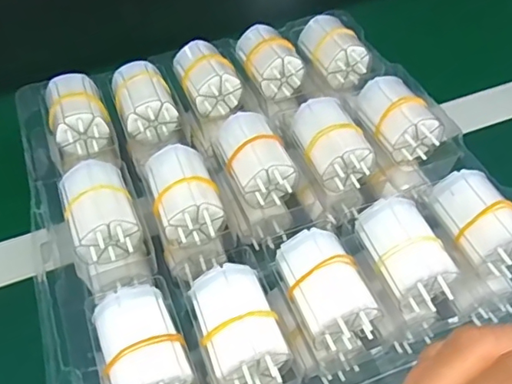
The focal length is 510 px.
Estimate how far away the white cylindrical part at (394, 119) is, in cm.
35.2
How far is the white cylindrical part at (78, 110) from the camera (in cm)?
37.6
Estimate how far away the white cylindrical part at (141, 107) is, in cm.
37.9
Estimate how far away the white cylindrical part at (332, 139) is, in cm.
34.1
